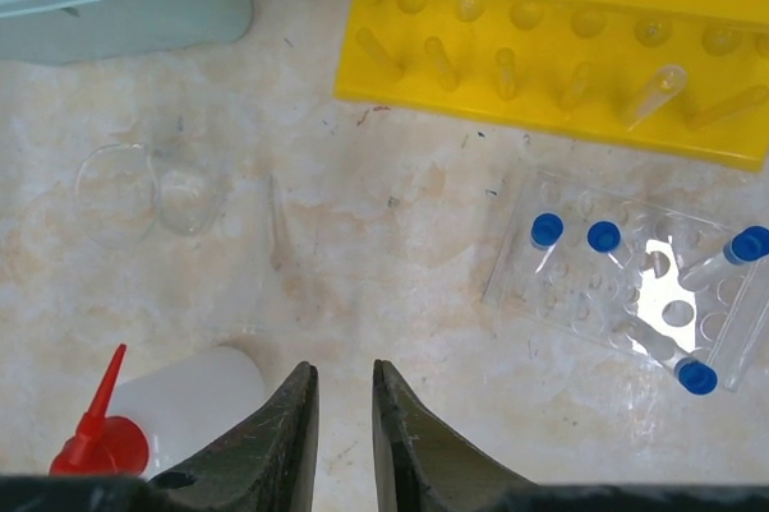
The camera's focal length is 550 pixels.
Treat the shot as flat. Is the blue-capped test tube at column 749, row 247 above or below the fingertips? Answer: above
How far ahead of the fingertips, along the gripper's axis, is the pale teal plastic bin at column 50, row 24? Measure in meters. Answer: 0.192
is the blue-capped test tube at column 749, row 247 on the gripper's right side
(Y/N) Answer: Y
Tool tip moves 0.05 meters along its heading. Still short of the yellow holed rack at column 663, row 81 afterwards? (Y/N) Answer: Y
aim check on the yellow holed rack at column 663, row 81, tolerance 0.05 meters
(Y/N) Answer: N
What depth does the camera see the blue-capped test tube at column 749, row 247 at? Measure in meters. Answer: 0.219
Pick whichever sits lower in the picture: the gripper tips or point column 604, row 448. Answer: point column 604, row 448
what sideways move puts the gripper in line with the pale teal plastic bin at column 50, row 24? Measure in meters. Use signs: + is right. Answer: -0.146
